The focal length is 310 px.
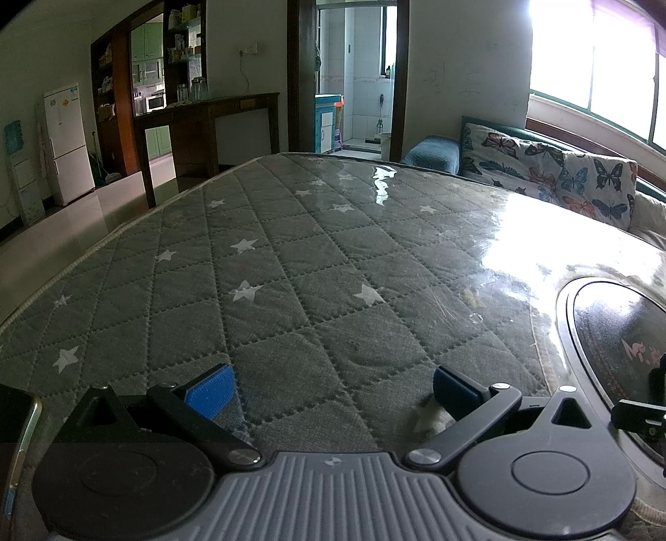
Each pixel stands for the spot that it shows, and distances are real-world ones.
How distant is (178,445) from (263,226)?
0.907ft

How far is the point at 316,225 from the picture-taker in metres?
0.312

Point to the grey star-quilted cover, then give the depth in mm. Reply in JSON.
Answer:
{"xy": [291, 266], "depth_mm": 252}

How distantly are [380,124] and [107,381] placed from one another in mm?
4036

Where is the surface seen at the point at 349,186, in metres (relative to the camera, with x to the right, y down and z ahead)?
(0.020, -0.146, 0.408)

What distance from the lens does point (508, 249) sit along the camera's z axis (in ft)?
0.944

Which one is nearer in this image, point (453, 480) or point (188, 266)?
point (453, 480)

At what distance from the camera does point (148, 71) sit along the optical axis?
2894 millimetres

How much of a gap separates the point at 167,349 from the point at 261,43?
2.495 metres

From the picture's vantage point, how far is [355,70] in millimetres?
3294

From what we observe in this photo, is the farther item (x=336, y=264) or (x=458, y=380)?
(x=336, y=264)

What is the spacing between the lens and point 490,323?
201 millimetres

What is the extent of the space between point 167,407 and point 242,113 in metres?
2.481

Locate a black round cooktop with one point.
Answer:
(616, 333)

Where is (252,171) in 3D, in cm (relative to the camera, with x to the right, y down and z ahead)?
(-13.7, -20.2, 47.7)

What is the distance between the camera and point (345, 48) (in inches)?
121.62

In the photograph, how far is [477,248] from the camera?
0.932 ft

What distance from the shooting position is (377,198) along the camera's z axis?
0.373m

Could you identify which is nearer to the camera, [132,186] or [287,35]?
[287,35]
